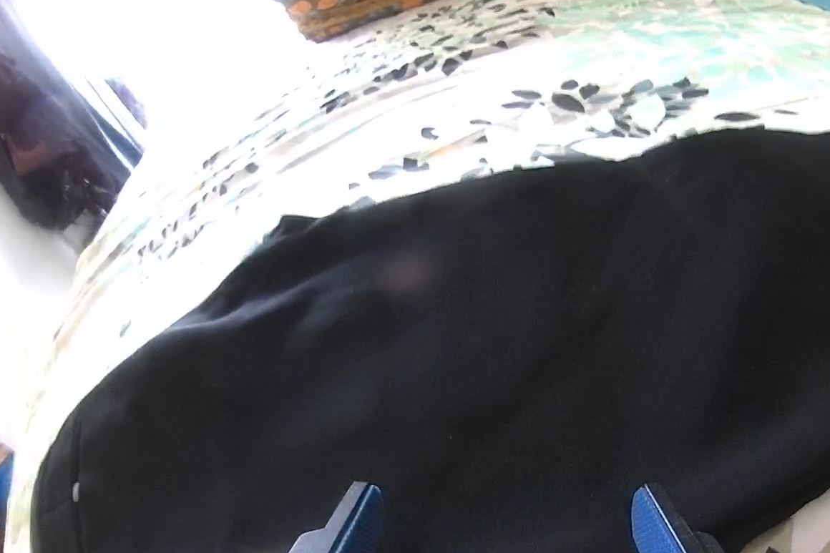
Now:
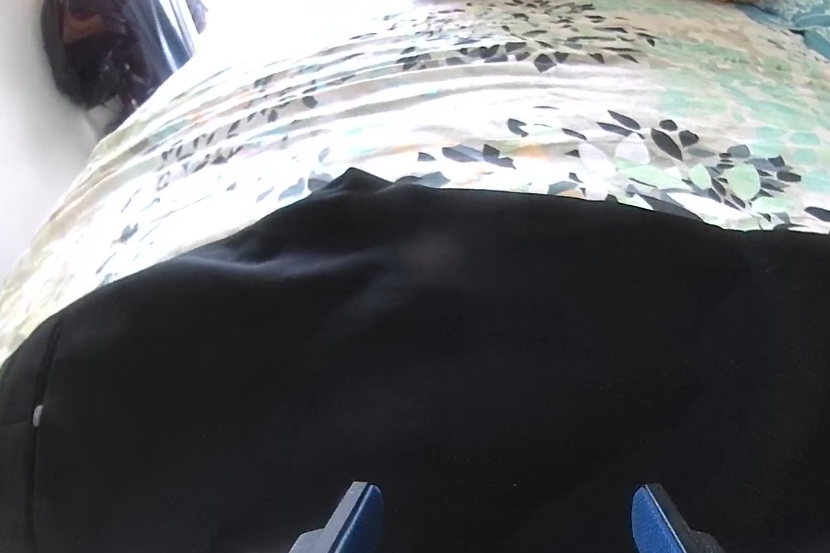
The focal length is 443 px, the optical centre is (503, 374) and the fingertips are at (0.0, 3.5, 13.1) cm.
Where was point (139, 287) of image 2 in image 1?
[136, 363]
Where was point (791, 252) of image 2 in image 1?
[689, 157]
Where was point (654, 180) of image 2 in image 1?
[558, 139]
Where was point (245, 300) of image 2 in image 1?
[219, 349]
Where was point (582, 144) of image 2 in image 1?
[488, 129]
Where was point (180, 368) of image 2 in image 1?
[179, 416]
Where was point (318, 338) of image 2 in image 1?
[279, 360]
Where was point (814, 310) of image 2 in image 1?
[721, 202]
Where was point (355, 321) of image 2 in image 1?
[310, 339]
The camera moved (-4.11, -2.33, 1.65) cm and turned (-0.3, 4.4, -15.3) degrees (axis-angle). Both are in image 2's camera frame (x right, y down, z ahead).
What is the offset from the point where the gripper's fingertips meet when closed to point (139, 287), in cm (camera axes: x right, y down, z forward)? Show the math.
In image 1: (136, 363)
Lens distortion: too large to triangulate
Depth by eye ≈ 16.7 cm
Right of the camera ≈ -18.8 cm
Down from the camera ≈ -4.5 cm
From the fingertips = (right, down, depth) - fingertips = (-18.8, -4.5, 16.7) - (0.0, 3.5, 13.1) = (-18.8, -8.0, 3.6) cm
Between the fingers? no
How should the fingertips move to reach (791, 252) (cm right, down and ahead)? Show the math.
In image 1: (689, 157)
Lens distortion: too large to triangulate
Depth by eye ≈ 18.8 cm
Right of the camera ≈ 14.9 cm
Down from the camera ≈ -6.3 cm
From the fingertips = (right, down, depth) - fingertips = (14.9, -6.3, 18.8) - (0.0, 3.5, 13.1) = (14.9, -9.8, 5.7) cm
Between the fingers? no
